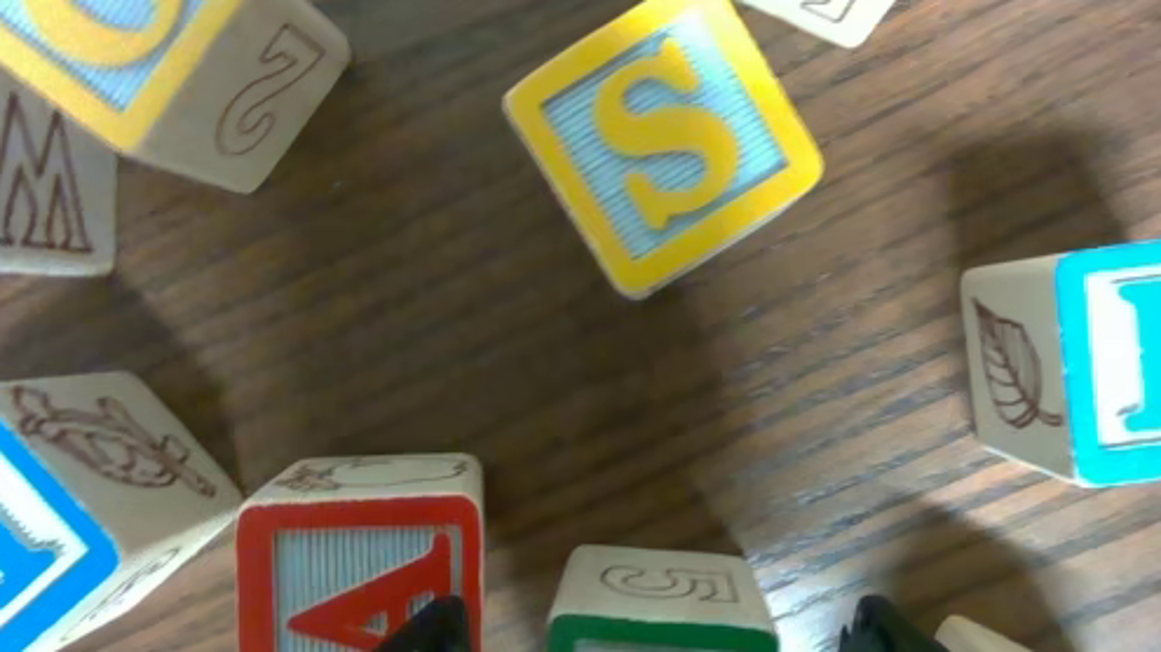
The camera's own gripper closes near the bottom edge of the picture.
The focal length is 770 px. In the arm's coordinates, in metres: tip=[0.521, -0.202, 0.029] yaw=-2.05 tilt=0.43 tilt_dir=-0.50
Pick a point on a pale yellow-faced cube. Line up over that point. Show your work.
Pale yellow-faced cube: at (3, 170)
Spot straight below the gripper: (645, 636)
Offset right in the image ≈ -0.086 m
Offset up in the image ≈ 0.060 m
Image right, in the arm's axes = (cos(yaw), sin(yaw)) = (cos(-2.05), sin(-2.05)) = (-0.461, -0.887)
Image up, in the arm's axes = (-sin(yaw), cos(yaw)) = (0.887, -0.461)
Move = offset right * image right + offset up * image up = -0.086 * (-0.461, -0.887) + 0.060 * (0.887, -0.461) = (0.093, 0.049) m
New position = tip + move = (0.521, -0.202) + (0.093, 0.049) = (0.614, -0.153) m
Distance to move = sqrt(0.093^2 + 0.049^2) = 0.105 m
Lined up before moving (within 0.02 m)? 0.105 >= 0.02, so no
